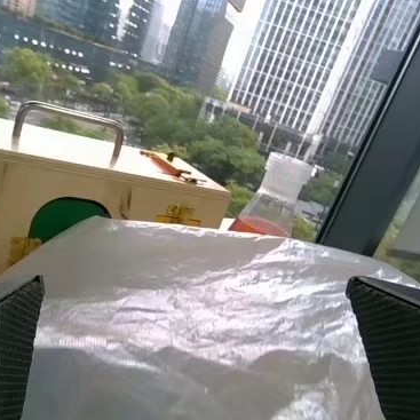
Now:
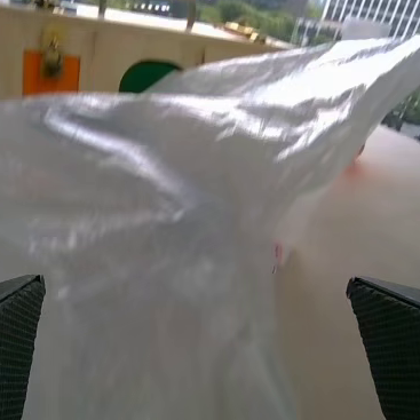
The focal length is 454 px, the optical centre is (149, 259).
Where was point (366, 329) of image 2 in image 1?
on the gripper
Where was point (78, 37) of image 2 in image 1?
out of view
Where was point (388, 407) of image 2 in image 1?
on the gripper
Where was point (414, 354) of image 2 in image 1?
on the gripper
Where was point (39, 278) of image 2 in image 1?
on the gripper
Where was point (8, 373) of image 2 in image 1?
on the gripper
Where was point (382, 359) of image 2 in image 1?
on the gripper
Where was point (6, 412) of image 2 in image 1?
on the gripper
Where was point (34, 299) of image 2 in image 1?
on the gripper
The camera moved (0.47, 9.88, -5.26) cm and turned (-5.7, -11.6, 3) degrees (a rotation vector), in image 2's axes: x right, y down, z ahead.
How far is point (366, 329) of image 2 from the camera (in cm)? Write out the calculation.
Match in image 1: it moves with the camera, so can't triangulate
Estimated depth ≈ 9.8 cm
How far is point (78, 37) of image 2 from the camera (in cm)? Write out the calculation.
Match in image 1: out of view, so can't triangulate
Estimated depth ≈ 38.5 cm
